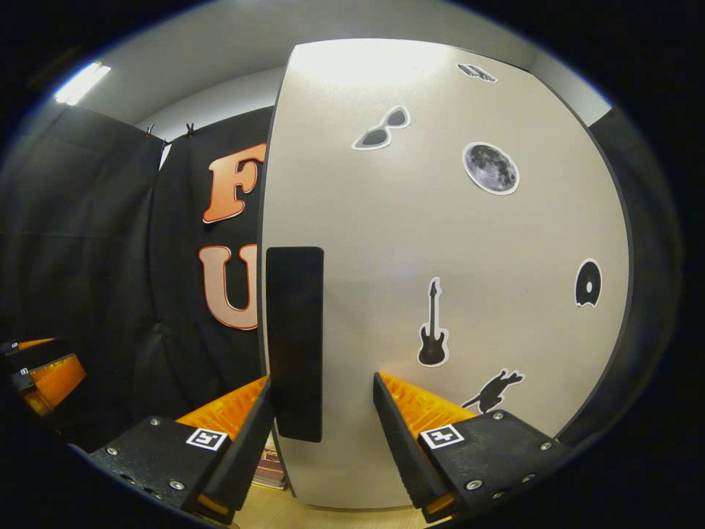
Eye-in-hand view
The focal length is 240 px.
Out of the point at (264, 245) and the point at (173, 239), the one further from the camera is the point at (173, 239).
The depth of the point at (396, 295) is 134 mm.
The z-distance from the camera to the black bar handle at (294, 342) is 117 mm.
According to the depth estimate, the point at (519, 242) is 125 mm from the camera.
